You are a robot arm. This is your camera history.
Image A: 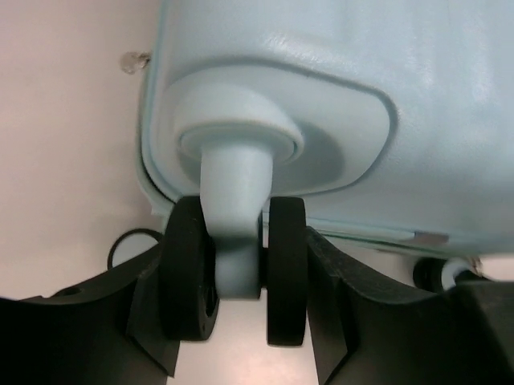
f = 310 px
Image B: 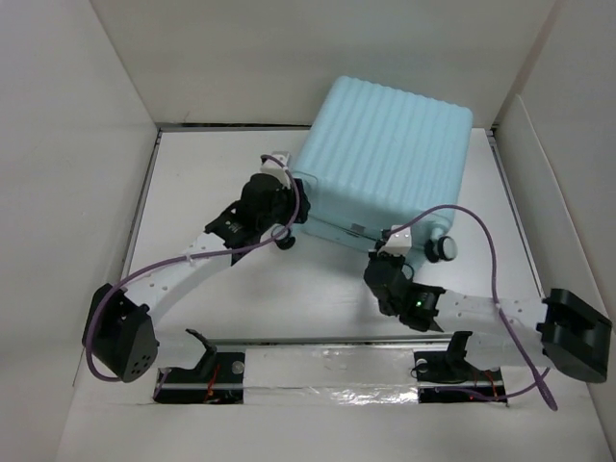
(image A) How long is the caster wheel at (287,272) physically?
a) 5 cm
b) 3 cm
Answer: a) 5 cm
